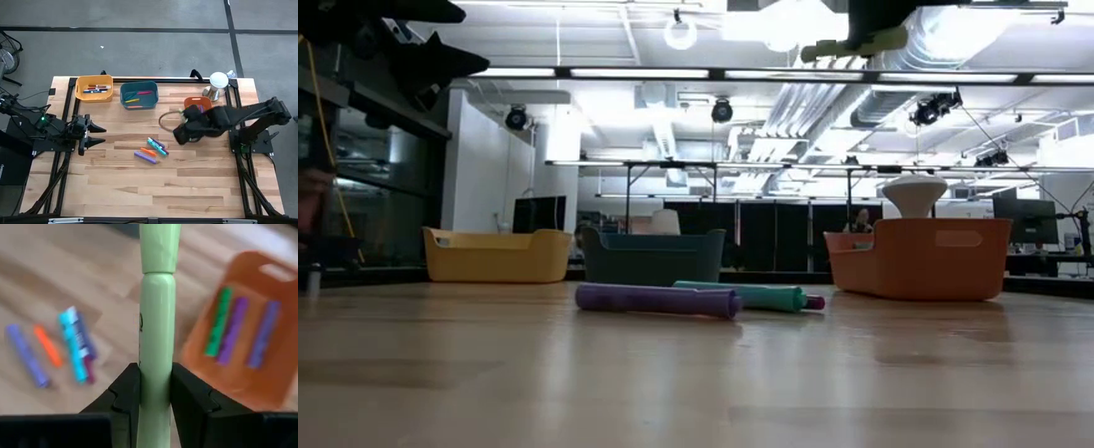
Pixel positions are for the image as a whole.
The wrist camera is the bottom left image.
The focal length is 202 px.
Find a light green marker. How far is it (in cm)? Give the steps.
Position in the image: (156, 317)
Opposite edges: (138, 335), (173, 336)
Span in the image = √((173 − 138)² + (336 − 335)²) = 35 px
Physical span ≈ 1.6 cm
Distance from the camera = focal length × physical span / span in the image = 202 × 1.6 / 35 = 9.2 cm
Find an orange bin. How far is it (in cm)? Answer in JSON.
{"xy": [277, 366], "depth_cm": 29.5}
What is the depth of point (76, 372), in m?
0.328
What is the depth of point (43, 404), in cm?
33.5
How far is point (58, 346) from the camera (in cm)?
34.9
